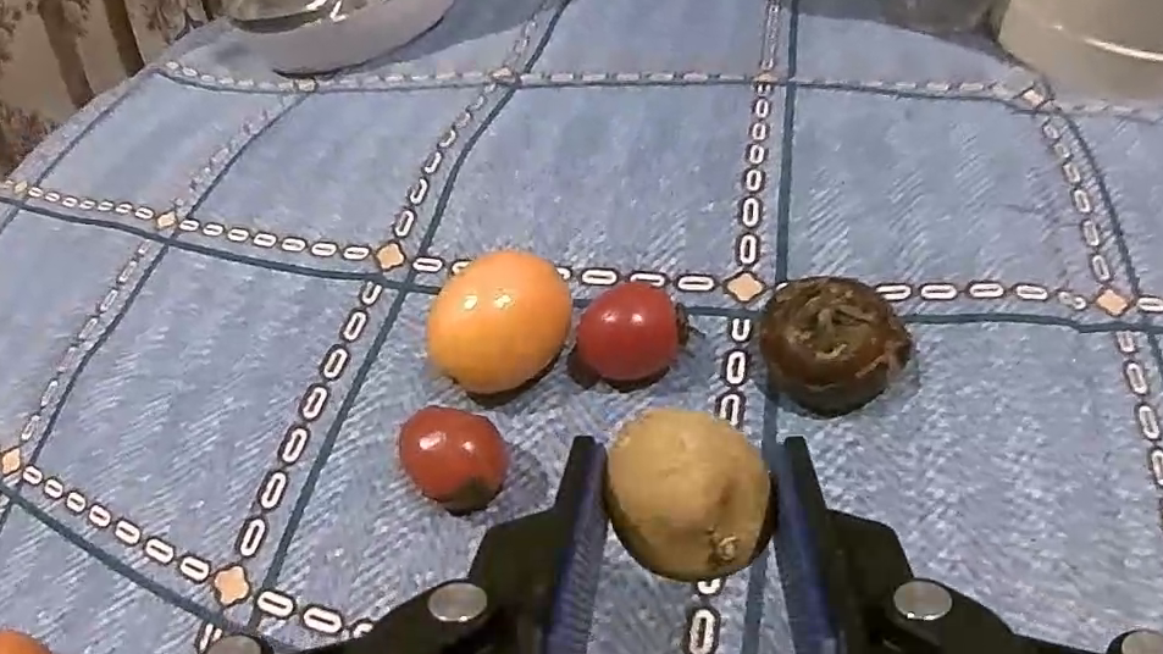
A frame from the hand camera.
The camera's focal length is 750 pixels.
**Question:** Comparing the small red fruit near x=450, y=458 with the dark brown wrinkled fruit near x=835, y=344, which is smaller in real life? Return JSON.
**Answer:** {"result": "small red fruit"}

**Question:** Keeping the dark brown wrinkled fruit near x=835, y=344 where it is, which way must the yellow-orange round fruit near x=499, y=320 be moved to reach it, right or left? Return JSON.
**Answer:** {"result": "right"}

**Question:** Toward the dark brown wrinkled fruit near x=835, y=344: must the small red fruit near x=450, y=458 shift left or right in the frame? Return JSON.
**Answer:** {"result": "right"}

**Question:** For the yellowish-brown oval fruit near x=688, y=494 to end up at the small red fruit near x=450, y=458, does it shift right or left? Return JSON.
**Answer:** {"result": "left"}

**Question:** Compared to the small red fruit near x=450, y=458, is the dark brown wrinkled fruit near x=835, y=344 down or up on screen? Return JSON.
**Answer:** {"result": "up"}

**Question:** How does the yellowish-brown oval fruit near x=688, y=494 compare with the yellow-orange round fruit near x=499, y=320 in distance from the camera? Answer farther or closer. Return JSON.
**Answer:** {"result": "closer"}

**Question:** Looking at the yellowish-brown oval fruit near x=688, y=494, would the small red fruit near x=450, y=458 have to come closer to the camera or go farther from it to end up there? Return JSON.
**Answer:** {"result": "closer"}

